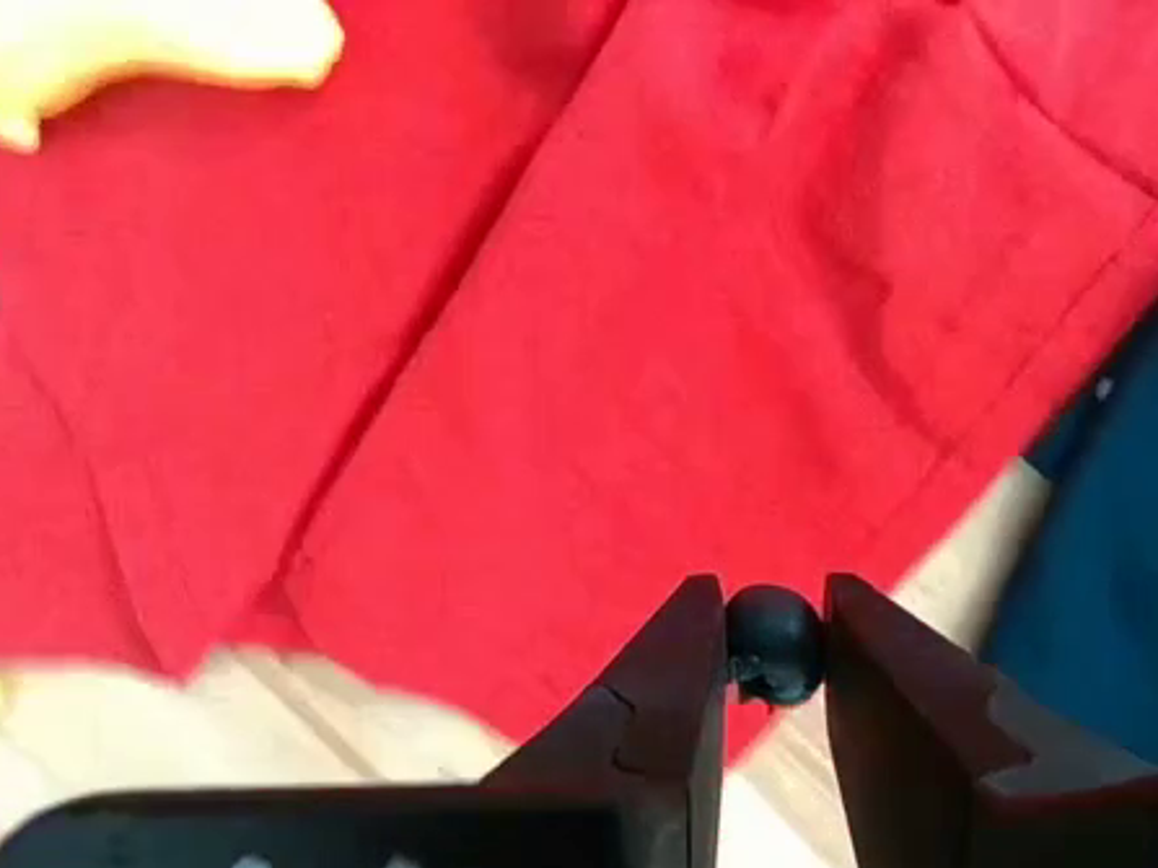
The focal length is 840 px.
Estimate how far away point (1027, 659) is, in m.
0.225
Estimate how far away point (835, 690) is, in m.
0.091
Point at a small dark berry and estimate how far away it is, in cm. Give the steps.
Pixel: (765, 643)
Edge pixels: (771, 585), (778, 707)
Apparent span = sqrt((778 - 771)**2 + (707 - 585)**2) = 122 px
True span ~ 1.4 cm
Distance from the camera = focal length * true span / apparent span = 840 * 1.4 / 122 = 9.6 cm
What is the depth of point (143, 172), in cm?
21.1
